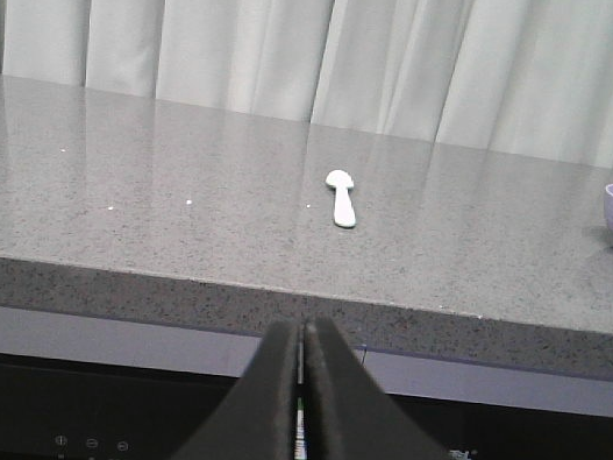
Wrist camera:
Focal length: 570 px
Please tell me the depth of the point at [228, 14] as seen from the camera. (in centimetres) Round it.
About 96 centimetres.

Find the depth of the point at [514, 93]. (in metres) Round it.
Roughly 1.03 metres from the viewpoint.

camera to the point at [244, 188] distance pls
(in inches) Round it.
It's 25 inches away.

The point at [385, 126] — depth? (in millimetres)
I'd say 1027 millimetres.

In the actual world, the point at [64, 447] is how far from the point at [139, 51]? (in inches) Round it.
They're about 27 inches apart.

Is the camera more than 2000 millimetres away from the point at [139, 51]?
No.

